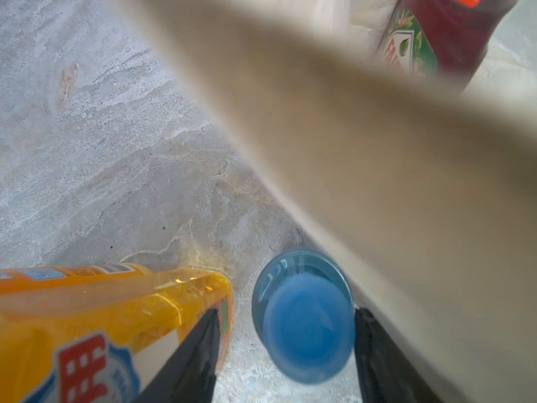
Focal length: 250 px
* **gripper-frame up/down to the blue dish soap bottle at column 306, row 316 (mm; use signs: + is down):** -12
* **gripper lateral delta to the blue dish soap bottle at column 306, row 316 (mm; use signs: + is right):** +4
